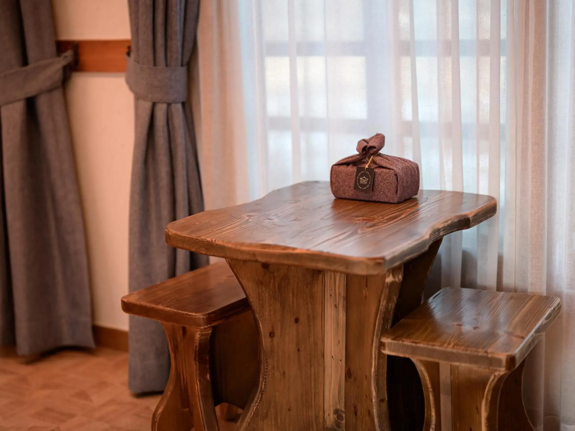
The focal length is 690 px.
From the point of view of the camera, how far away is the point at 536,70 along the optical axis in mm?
1905

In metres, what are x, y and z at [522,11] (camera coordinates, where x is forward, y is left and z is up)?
(1.90, -0.64, 0.56)

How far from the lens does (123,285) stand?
2.81 m

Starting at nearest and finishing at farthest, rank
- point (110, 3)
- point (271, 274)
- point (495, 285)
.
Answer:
point (271, 274) → point (495, 285) → point (110, 3)

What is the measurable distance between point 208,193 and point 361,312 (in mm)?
947

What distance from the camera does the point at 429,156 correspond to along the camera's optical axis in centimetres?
214

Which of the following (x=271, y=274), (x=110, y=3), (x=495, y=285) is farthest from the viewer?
(x=110, y=3)

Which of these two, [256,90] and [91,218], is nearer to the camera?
[256,90]

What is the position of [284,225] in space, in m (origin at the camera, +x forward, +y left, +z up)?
(1.64, 0.01, -0.02)

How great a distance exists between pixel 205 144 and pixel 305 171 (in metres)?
0.38

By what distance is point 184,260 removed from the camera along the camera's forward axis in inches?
96.1

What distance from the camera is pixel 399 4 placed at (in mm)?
2060

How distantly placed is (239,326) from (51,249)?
1.11 meters

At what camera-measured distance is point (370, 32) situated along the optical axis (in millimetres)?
2139

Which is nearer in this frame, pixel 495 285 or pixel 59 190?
pixel 495 285

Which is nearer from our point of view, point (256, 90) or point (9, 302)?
point (256, 90)

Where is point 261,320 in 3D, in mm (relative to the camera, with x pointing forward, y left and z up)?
(1761, 66, -268)

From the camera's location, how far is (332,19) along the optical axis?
2172 mm

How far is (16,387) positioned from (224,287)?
1071 mm

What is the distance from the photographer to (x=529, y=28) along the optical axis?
1.90 metres

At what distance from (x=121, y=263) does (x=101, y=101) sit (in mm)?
650

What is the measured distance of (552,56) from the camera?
1.90 m

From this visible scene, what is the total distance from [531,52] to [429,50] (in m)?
0.30
